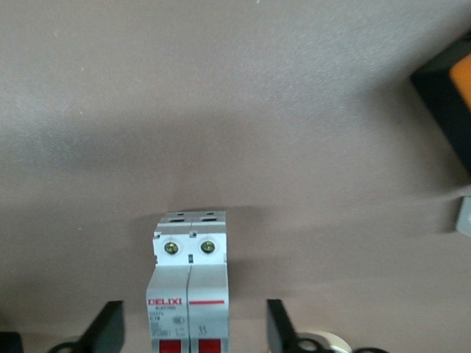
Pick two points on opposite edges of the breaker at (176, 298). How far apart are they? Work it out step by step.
Physical size ≈ 3.5 cm
Opposite edges: (146, 299), (228, 297)
Size in pixels = √((228 - 146)² + (299 - 297)²) = 82 px
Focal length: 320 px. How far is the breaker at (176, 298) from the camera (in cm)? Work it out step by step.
Distance = focal length × physical size / size in pixels = 320 × 3.5 / 82 = 13.7 cm
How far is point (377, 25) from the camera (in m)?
0.160
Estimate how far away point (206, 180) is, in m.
0.185
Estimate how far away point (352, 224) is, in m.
0.190
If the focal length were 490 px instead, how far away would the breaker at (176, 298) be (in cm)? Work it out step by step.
Distance = focal length × physical size / size in pixels = 490 × 3.5 / 82 = 20.9 cm
